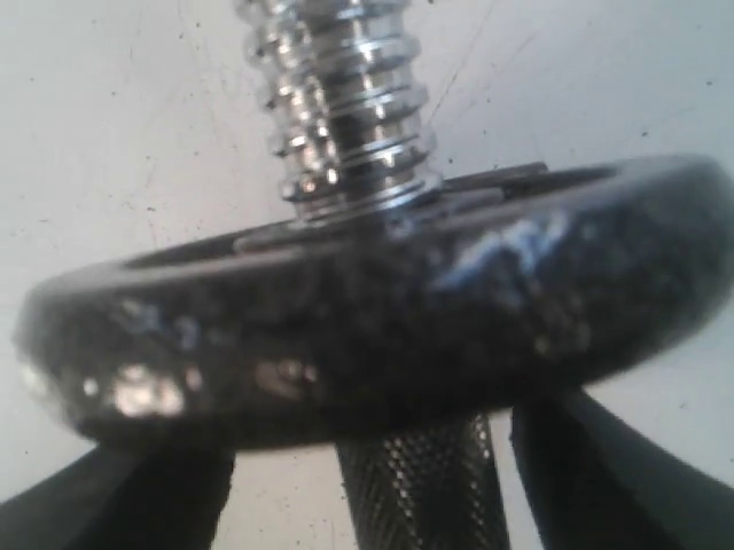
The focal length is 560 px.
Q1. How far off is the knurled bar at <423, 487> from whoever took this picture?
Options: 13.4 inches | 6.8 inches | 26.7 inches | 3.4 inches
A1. 3.4 inches

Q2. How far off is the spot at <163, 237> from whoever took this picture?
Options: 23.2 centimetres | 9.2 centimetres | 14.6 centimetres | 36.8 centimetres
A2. 14.6 centimetres

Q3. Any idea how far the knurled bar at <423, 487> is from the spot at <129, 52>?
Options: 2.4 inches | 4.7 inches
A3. 4.7 inches

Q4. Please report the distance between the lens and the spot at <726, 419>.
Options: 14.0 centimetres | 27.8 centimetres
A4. 14.0 centimetres

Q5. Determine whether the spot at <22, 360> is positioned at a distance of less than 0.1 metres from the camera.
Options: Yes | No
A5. No

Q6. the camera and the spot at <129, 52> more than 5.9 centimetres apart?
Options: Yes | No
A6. Yes

